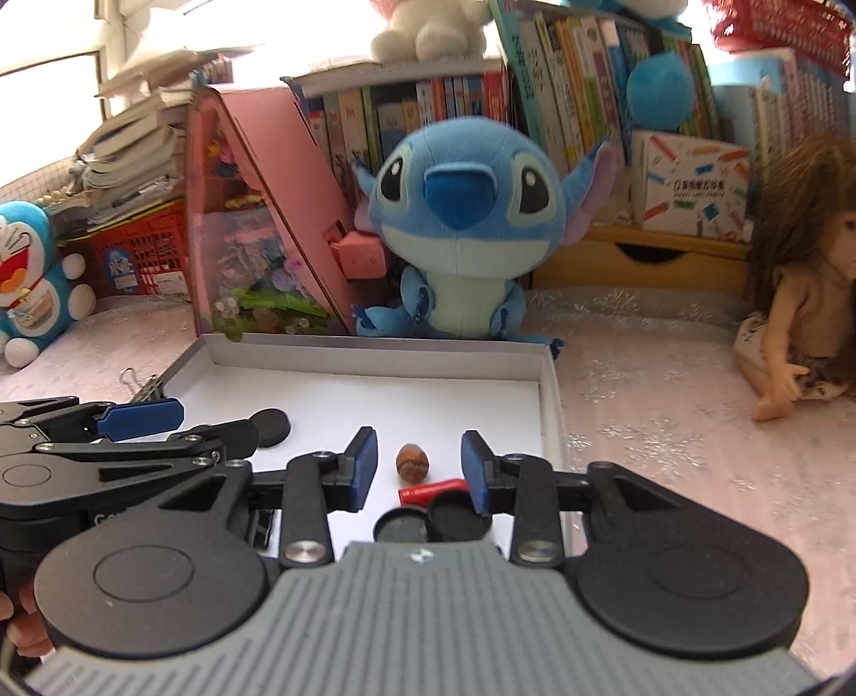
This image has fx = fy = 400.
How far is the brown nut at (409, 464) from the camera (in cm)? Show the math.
Actual size ≈ 1.9 cm
Edges: (395, 467), (429, 461)
Size in the image = √((429 − 395)² + (467 − 461)²) = 35 px
Distance = focal length × actual size / size in the image = 400 × 1.9 / 35 = 21.7 cm
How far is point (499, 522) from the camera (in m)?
0.196
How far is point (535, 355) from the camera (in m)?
0.277
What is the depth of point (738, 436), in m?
0.215
